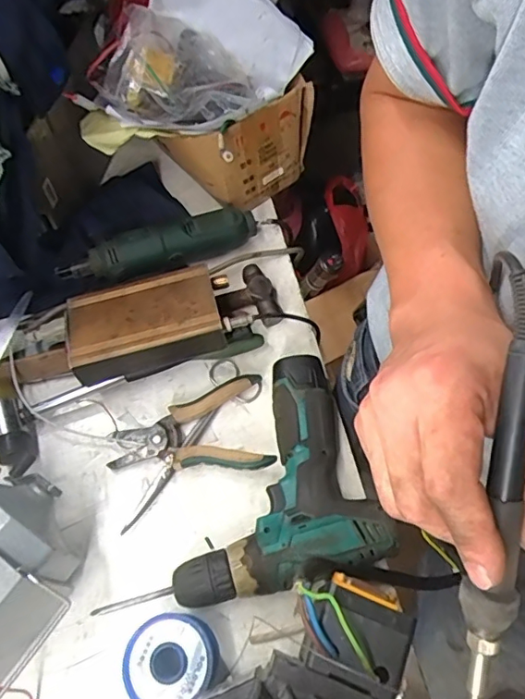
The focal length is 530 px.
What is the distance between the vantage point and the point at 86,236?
0.58 meters

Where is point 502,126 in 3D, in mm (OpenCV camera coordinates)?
(112, -104, 247)

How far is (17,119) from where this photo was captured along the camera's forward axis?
43.2 cm

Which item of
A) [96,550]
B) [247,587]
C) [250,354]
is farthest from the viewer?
[250,354]

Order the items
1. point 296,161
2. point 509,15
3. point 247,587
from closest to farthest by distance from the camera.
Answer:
point 509,15 → point 247,587 → point 296,161

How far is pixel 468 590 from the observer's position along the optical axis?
226mm

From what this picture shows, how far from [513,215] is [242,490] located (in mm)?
346

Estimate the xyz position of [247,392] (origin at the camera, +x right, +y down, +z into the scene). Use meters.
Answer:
(-0.015, 0.044, 0.537)

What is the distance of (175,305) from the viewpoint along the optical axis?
0.50 meters

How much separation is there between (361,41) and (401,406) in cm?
176.9

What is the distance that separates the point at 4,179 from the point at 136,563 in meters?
0.35

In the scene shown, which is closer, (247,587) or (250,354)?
(247,587)

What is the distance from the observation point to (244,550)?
43.4 centimetres

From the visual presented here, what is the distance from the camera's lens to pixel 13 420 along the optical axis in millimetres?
500

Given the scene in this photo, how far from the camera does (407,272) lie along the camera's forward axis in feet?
1.00

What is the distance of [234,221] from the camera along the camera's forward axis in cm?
58.8

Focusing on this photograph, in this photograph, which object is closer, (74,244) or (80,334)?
(80,334)

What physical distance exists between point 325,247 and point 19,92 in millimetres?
789

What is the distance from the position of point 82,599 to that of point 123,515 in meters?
0.07

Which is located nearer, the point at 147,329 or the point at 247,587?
the point at 247,587

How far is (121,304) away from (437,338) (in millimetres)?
350

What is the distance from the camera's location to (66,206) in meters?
0.58

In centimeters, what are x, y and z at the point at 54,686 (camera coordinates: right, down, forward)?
(-16.7, 27.1, 42.7)
